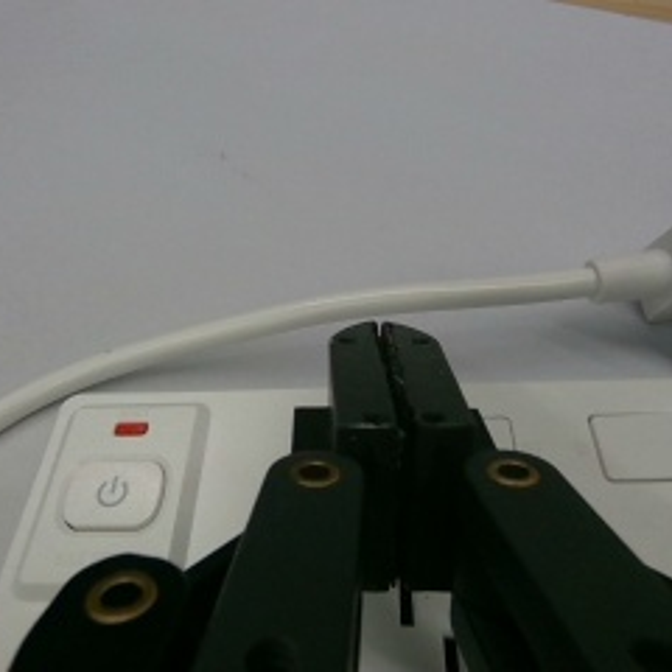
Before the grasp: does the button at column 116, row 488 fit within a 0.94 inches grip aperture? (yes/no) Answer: yes
